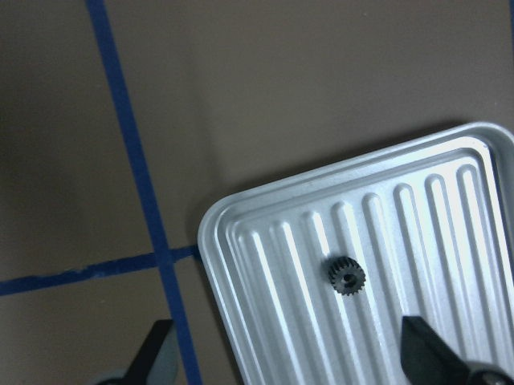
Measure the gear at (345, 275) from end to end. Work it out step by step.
Actual size ≈ 2.2 cm
Edges: (334, 261), (357, 290)
Size in the image = sqrt((357 - 334)^2 + (290 - 261)^2) = 37 px
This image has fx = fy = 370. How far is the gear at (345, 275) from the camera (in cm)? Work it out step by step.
Depth = focal length * actual size / size in the image = 370 * 2.2 / 37 = 22.0 cm
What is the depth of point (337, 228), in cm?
23.2
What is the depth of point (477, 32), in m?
0.216
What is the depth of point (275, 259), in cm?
23.6
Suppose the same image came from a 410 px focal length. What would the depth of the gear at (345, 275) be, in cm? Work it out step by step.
Depth = focal length * actual size / size in the image = 410 * 2.2 / 37 = 24.4 cm
